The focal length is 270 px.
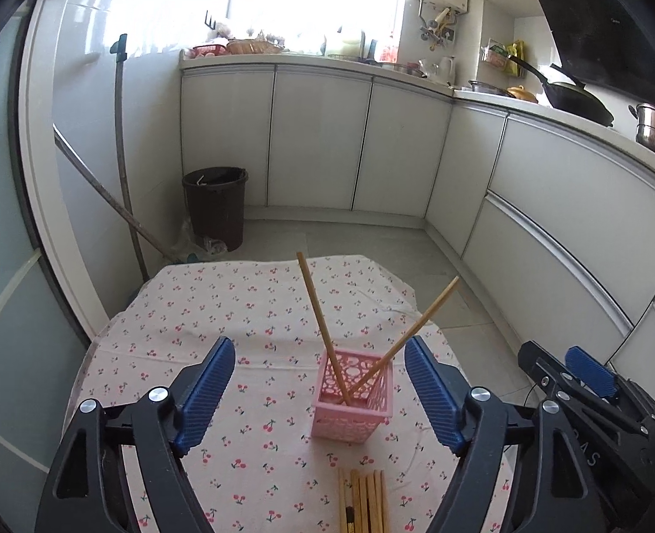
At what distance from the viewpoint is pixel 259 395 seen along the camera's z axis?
321mm

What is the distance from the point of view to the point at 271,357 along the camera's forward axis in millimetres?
374

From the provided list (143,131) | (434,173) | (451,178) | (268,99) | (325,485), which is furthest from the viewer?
(434,173)

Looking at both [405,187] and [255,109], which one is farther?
[405,187]

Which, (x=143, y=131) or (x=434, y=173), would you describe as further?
(x=434, y=173)

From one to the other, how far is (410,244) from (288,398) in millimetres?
1104

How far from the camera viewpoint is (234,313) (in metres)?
0.42

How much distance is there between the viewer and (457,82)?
4.107 feet

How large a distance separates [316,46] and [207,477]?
1857 millimetres

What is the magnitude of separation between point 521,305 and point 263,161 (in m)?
1.14

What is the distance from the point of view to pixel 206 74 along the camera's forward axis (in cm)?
80.7

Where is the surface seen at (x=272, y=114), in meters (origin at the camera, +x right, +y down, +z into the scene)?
(-0.221, -0.624, 0.966)

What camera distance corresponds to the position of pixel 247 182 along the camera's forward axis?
1.13 m

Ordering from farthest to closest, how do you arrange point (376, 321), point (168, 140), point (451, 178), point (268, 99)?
point (451, 178) → point (268, 99) → point (168, 140) → point (376, 321)

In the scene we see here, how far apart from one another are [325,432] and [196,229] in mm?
907

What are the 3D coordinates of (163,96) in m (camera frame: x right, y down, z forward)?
(-0.593, -0.626, 0.696)

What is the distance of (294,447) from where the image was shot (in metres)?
0.27

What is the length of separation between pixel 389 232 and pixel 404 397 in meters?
1.08

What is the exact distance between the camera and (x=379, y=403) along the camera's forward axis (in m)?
0.26

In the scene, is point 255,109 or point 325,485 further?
point 255,109

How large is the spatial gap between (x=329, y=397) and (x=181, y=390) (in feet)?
0.91

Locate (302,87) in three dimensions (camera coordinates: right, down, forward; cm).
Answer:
(-9.7, -72.4, 91.4)

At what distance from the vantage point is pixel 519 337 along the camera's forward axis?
69.1 cm
